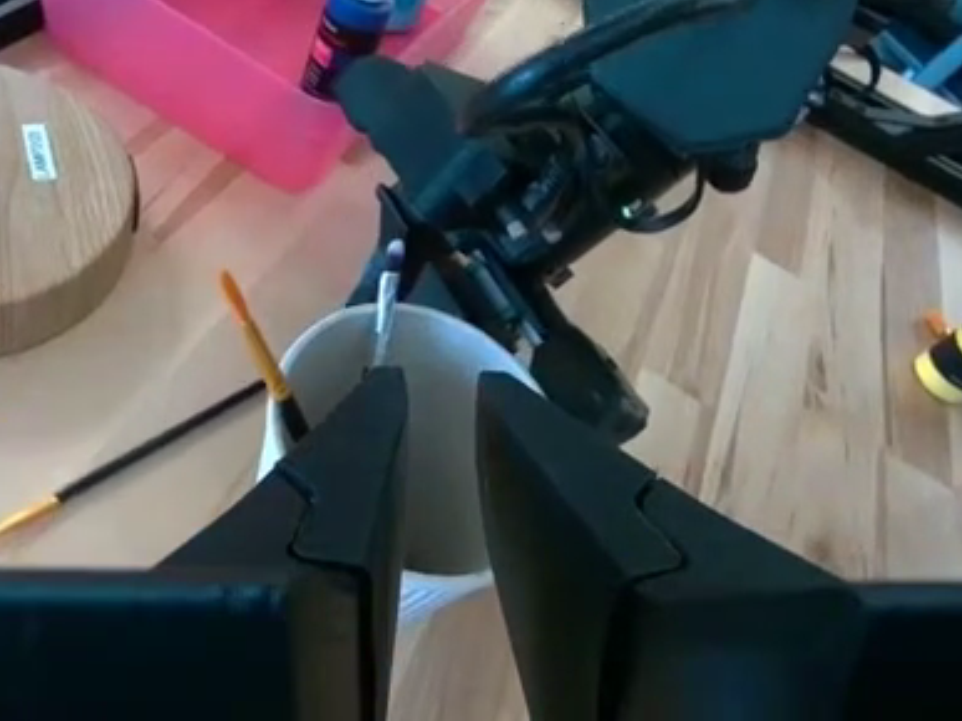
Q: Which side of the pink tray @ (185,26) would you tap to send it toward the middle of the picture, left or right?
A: Left
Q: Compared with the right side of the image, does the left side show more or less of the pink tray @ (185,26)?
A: More
